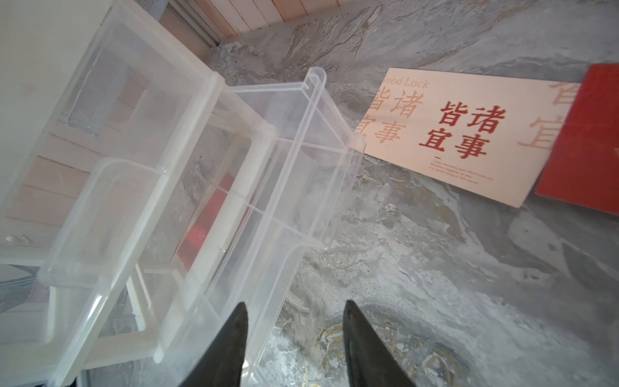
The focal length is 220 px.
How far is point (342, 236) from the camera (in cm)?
21.2
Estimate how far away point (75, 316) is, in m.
0.153
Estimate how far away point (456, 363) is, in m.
0.139
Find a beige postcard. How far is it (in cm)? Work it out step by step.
Location: (469, 129)
Edges: (441, 180), (479, 75)
Size in pixels = √((479 - 441)² + (180 - 75)²) = 112 px
Real size ≈ 9.1 cm
Distance = focal length × real size / size in pixels = 220 × 9.1 / 112 = 17.9 cm
